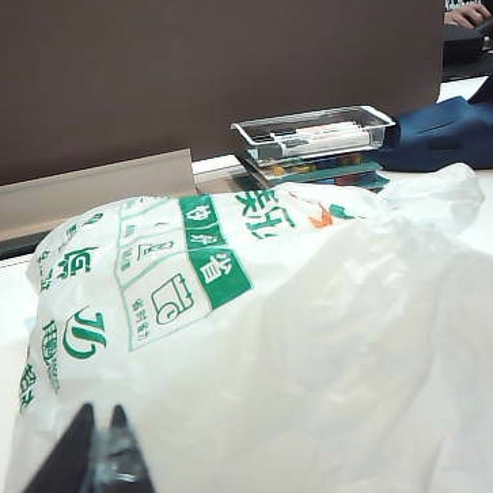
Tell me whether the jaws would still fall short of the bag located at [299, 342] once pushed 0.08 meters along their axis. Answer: Yes
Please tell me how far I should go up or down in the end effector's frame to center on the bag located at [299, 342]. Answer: 0.116 meters down
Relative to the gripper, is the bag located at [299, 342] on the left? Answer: No
